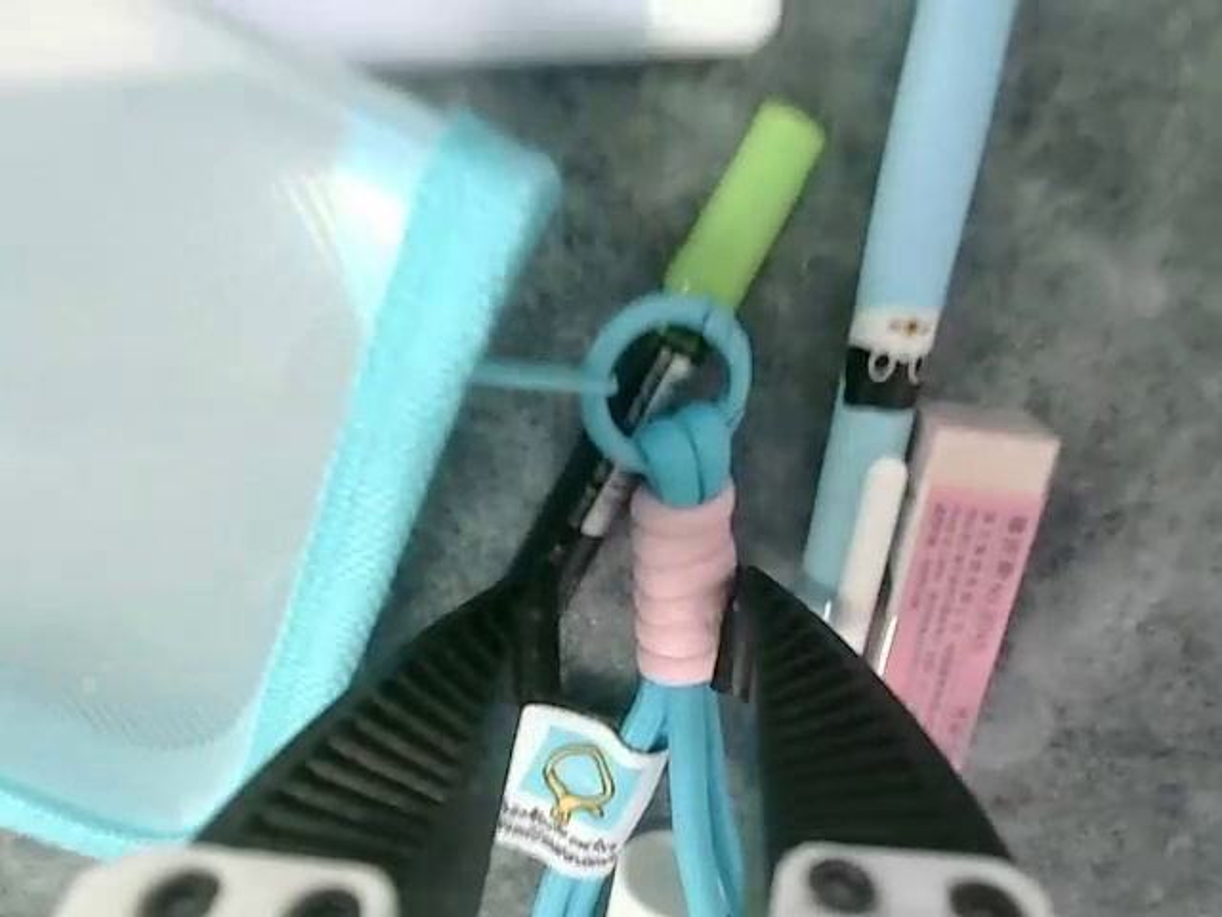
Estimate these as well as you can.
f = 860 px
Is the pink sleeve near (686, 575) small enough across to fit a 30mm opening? Yes.
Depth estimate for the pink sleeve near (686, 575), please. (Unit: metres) 0.121m.
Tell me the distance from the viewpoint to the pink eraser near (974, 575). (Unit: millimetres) 124mm.
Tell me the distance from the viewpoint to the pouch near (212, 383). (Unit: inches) 4.9in.
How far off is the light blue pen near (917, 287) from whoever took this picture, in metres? 0.114m.
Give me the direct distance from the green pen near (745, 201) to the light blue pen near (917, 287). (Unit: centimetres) 2.5cm.
